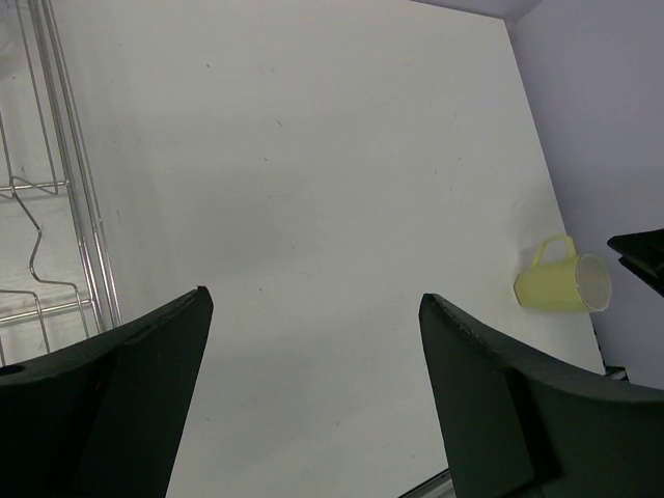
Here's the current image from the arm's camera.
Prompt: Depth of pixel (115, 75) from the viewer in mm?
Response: 425 mm or so.

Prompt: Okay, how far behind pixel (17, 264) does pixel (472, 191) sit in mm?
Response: Approximately 296 mm.

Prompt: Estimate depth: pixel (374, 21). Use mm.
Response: 619 mm or so.

